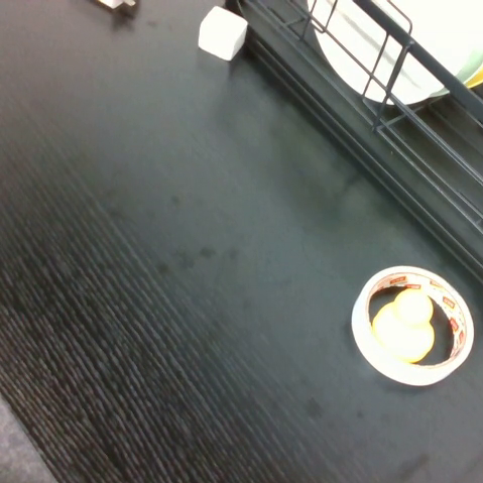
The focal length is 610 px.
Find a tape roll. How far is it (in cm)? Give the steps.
Position in the image: (417, 375)
Edges: (367, 281), (455, 369)
Span in pixels = √((455 − 367)² + (369 − 281)²) = 124 px
Physical span ≈ 9.2 cm
Distance = focal length × physical span ÷ span in pixels = 610 × 9.2 ÷ 124 = 45.3 cm
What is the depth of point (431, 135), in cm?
56.8
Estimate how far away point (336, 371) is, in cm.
44.9
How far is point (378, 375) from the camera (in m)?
0.455
